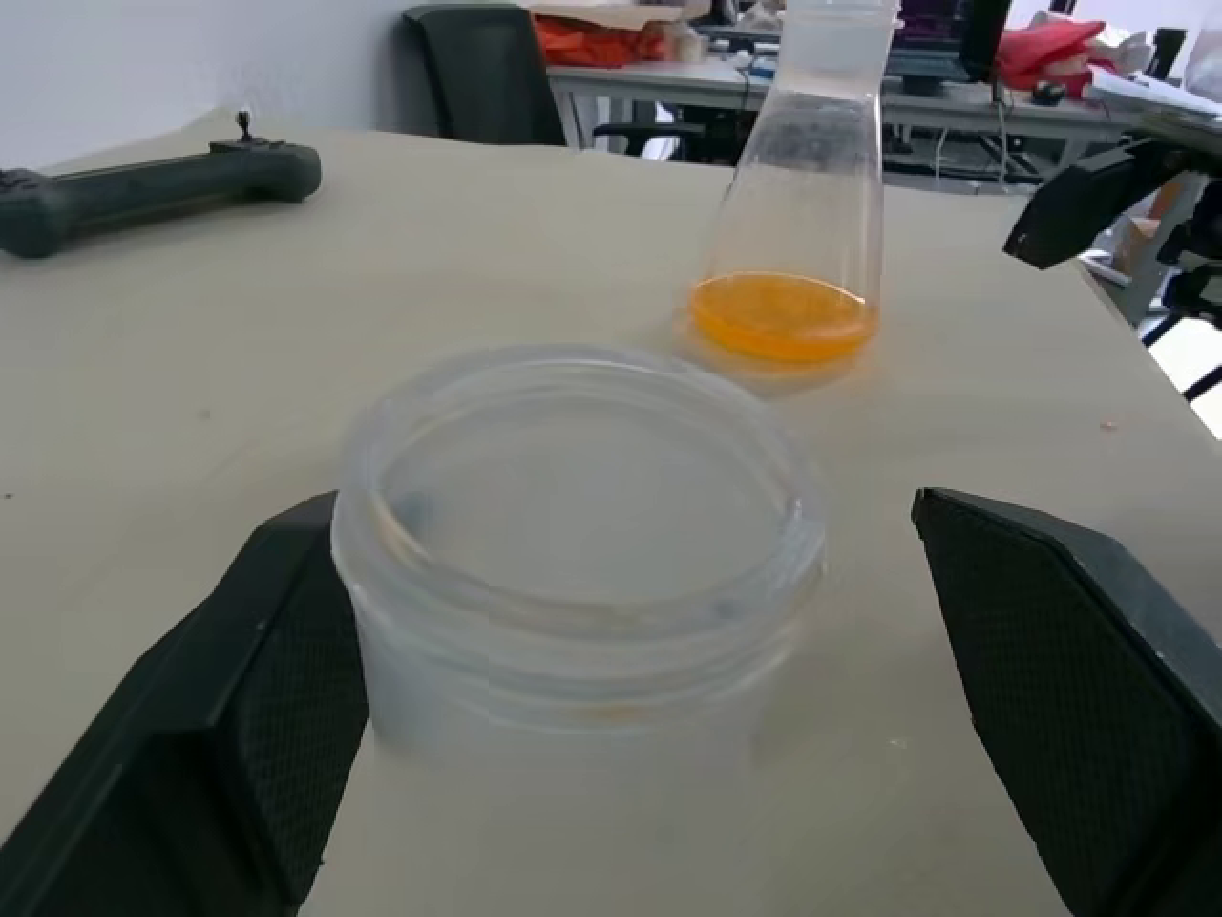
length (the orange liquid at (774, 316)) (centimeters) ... 9.5
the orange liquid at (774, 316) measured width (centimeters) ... 4.2
